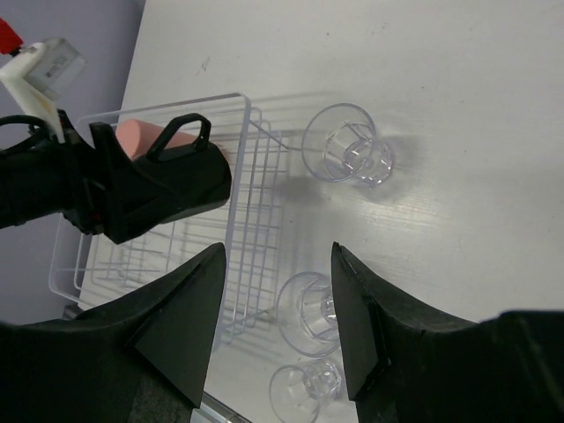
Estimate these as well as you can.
Camera distance of the spot at (275, 81), in cm?

52.9 cm

What's the range from the camera to the spot at (303, 296), in cm?

45.5 cm

What's the depth to the tumblers seen at (307, 313), in cm?

44.9 cm

